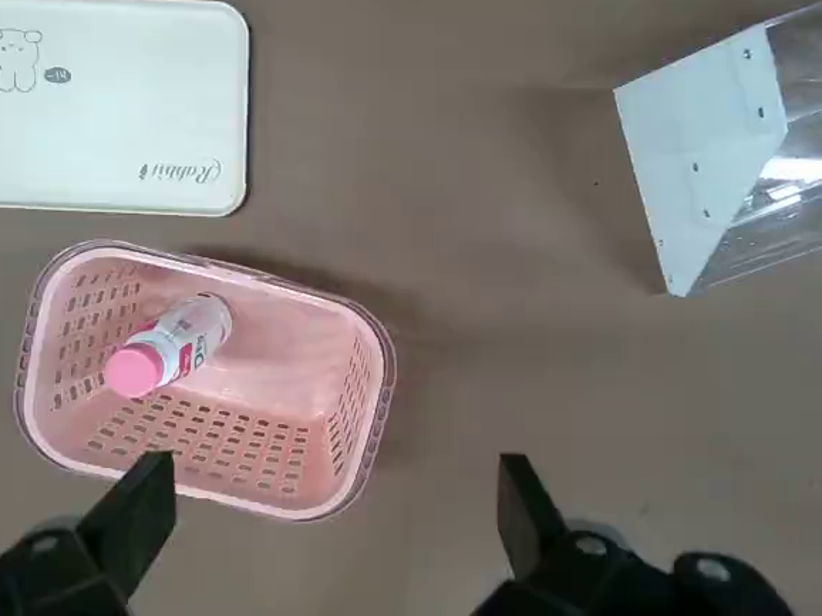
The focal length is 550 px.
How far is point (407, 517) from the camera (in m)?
0.653
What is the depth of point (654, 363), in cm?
63.6
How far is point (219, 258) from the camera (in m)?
0.607
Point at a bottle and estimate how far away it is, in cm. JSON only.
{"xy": [169, 347], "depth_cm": 43.8}
